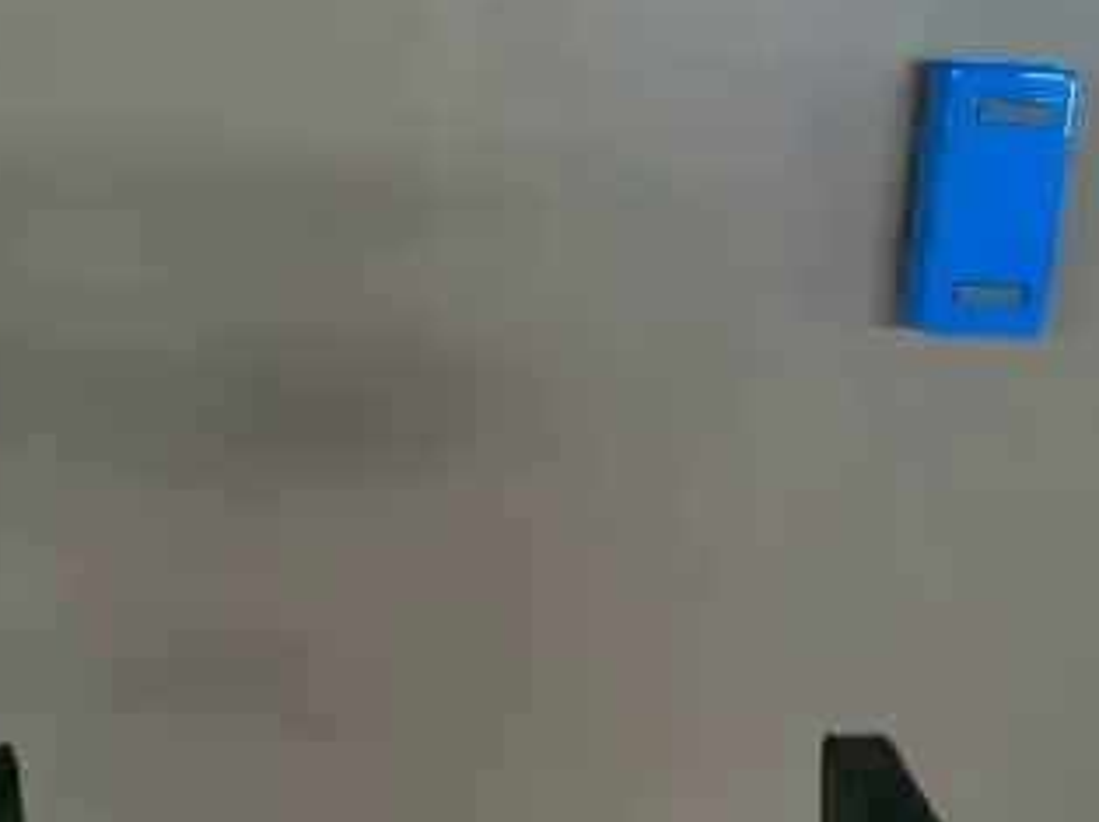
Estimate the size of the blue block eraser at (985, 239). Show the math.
Actual span ≈ 10.6 cm
Opposite edges: (977, 334), (1001, 65)
Span in pixels = √((1001 - 977)² + (334 - 65)²) = 270 px
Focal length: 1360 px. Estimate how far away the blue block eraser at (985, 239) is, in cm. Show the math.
Distance from the camera = focal length × actual span / span in pixels = 1360 × 10.6 / 270 = 53.4 cm
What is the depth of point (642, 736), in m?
0.608
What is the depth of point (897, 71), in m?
0.555
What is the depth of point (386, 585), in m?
0.600
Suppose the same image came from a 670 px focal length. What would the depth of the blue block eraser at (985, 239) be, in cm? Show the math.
Distance from the camera = focal length × actual span / span in pixels = 670 × 10.6 / 270 = 26.3 cm
